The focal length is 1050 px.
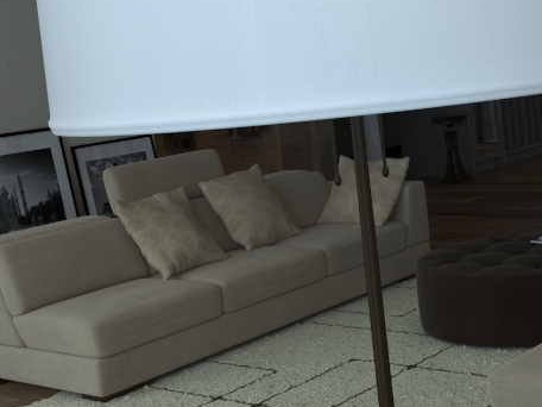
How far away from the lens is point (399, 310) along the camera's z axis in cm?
570

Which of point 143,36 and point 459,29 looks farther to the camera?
point 143,36

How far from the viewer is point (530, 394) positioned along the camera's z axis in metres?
3.22

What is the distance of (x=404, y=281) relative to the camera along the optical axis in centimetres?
632

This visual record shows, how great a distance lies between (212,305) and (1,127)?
2426mm

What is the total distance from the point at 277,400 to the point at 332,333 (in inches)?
38.7

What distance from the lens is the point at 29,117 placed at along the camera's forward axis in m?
7.01

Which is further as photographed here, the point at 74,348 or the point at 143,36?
the point at 74,348

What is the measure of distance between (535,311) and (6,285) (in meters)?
2.43

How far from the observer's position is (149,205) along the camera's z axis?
18.4 feet

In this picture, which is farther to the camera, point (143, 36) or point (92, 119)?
point (92, 119)

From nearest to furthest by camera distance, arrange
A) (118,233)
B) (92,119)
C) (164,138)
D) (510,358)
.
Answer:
1. (92,119)
2. (510,358)
3. (118,233)
4. (164,138)

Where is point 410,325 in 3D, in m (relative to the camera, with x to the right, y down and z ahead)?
(0.71, 0.61, 5.36)

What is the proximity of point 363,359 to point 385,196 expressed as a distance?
5.38 feet

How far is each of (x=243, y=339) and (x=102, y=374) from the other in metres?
0.85

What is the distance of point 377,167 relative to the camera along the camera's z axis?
645 cm

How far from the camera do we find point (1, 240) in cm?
523

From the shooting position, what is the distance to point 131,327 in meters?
4.81

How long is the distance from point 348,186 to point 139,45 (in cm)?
552

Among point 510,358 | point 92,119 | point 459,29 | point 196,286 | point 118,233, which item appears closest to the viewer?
point 459,29

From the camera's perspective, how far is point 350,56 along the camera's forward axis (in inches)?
35.3

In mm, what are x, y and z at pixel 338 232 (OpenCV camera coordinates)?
(391, 168, 6141)

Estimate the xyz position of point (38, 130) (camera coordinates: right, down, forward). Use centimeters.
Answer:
(-151, -48, 703)
